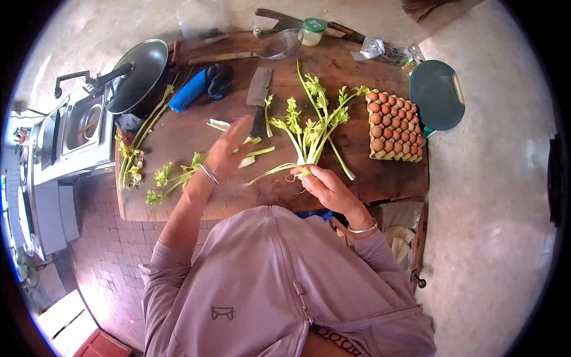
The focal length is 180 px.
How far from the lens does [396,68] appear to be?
672 mm

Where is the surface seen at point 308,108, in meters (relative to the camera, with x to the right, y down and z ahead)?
(0.089, -0.255, 0.603)

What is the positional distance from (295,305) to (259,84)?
0.630 metres

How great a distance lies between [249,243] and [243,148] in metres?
0.171

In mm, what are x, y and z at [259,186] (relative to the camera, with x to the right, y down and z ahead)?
(-77, 18, 584)

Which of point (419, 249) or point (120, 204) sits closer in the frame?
point (120, 204)

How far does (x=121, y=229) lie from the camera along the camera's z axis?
1.160 meters

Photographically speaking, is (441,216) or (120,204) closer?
(120,204)

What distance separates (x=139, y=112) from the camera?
1.564ft

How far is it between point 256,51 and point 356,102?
1.488 ft

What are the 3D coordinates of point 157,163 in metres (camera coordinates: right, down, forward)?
(-0.451, -0.063, 0.541)

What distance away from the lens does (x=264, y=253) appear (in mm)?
273

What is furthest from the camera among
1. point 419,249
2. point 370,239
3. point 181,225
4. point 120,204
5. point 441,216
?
point 419,249

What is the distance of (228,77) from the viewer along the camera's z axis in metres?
0.529

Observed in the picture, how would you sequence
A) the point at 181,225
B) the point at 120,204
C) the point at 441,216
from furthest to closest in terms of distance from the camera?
the point at 441,216, the point at 120,204, the point at 181,225

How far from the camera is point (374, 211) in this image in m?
0.670

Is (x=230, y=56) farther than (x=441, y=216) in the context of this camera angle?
No

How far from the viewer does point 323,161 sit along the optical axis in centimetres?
61.1

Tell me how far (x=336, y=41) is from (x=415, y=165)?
2.245 feet

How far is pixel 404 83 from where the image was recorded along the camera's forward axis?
0.686 meters

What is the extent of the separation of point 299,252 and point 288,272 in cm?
4.1

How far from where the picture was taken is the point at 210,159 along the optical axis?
29.4 cm

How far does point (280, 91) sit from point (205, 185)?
45.8 cm
